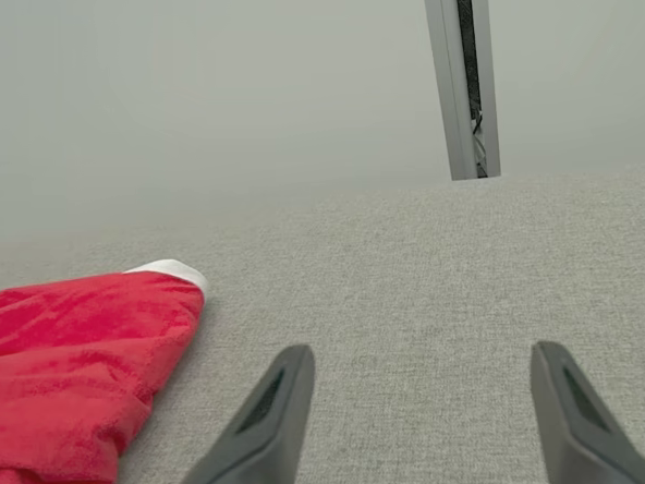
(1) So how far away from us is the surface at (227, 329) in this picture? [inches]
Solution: About 11.5 in
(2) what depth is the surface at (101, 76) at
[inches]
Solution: About 30.7 in
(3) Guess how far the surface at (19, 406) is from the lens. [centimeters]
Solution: About 21.2 cm
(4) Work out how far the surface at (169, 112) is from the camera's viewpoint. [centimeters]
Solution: About 77.8 cm
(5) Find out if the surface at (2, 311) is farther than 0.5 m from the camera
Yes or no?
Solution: No
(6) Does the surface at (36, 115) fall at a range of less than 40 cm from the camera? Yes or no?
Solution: No
